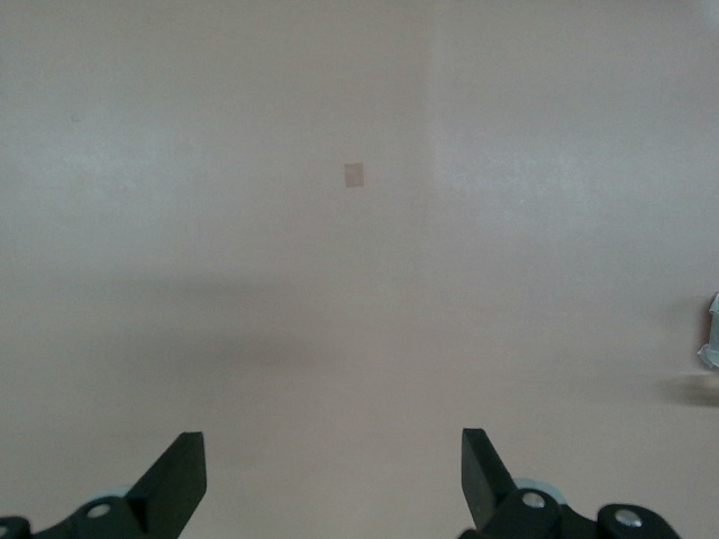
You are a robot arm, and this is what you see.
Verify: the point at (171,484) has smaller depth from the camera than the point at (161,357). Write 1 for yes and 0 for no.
1
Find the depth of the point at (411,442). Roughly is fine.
60 cm
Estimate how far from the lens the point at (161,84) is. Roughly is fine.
55 cm
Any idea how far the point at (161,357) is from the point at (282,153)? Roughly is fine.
32 cm
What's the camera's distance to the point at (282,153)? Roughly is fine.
56 cm
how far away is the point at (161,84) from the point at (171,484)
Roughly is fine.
56 cm
